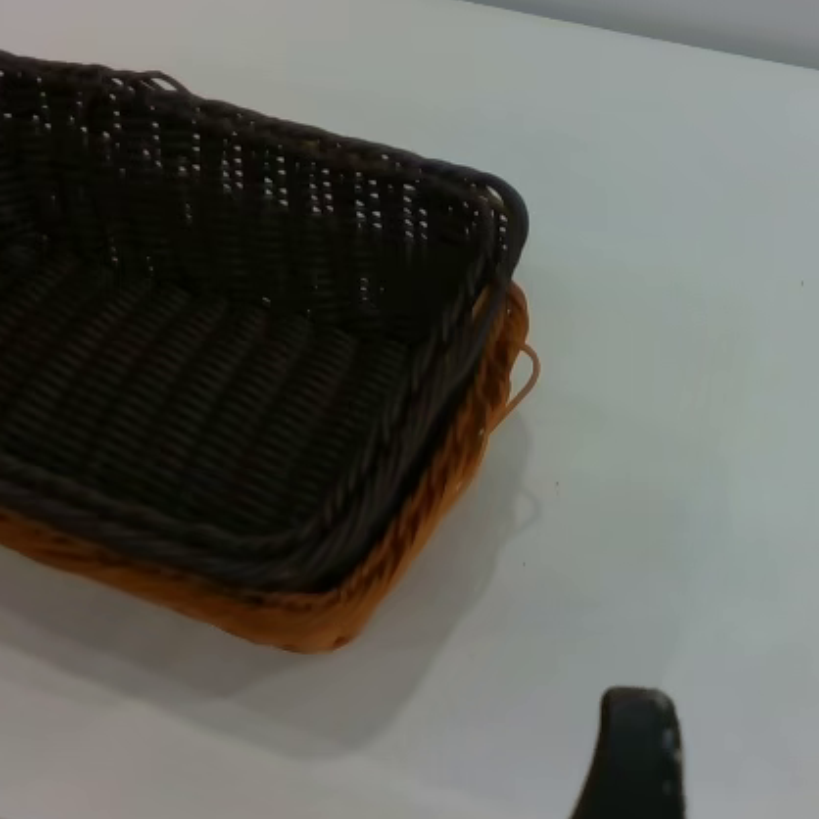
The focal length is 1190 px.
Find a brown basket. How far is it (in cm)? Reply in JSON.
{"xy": [204, 322], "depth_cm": 58.5}
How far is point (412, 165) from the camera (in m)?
0.50
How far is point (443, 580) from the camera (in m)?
0.54
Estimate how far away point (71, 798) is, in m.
0.48
